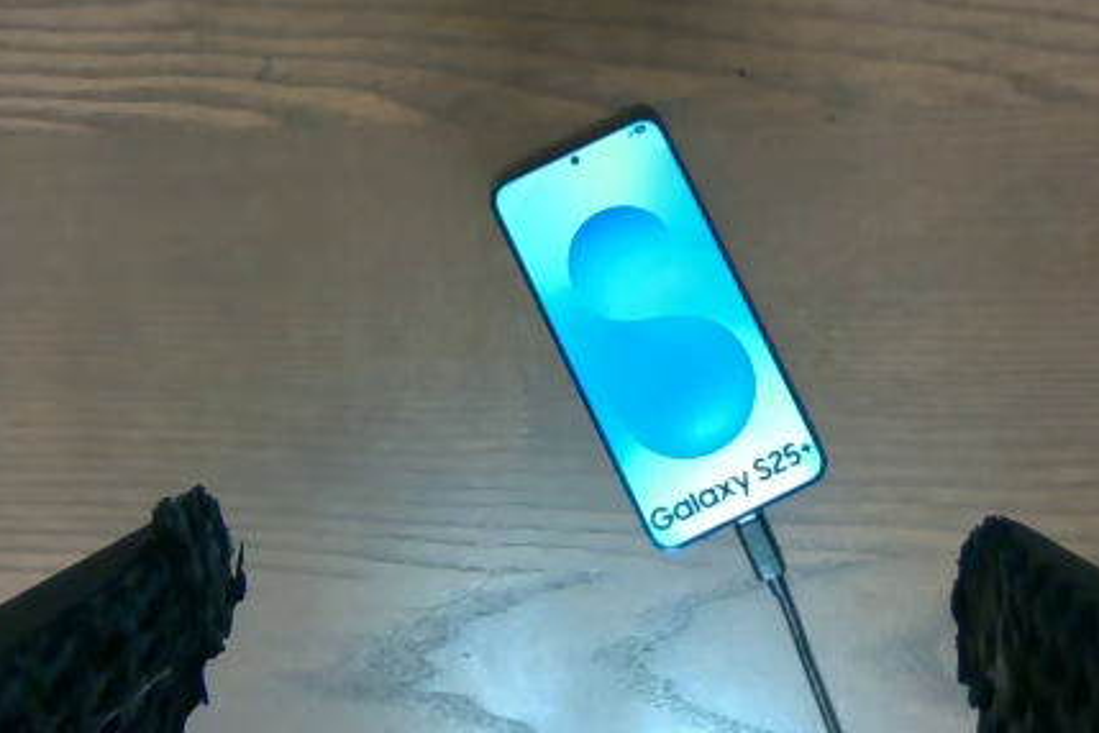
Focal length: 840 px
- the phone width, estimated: 7.2 cm
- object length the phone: 16.0 cm
